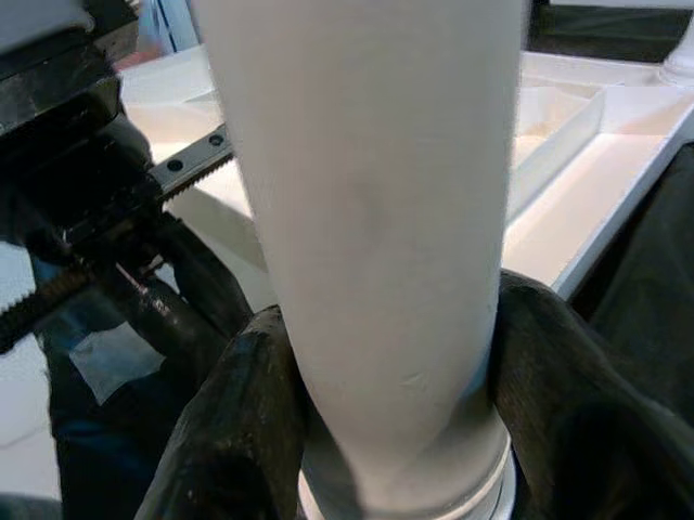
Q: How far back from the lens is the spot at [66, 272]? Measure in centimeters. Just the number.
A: 13.4
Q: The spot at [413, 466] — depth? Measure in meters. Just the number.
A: 0.074
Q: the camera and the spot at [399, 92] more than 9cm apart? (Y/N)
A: N
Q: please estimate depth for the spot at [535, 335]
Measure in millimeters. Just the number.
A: 64
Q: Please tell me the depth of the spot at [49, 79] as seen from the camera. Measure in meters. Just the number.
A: 0.099
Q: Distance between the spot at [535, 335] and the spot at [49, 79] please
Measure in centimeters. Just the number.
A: 11.3
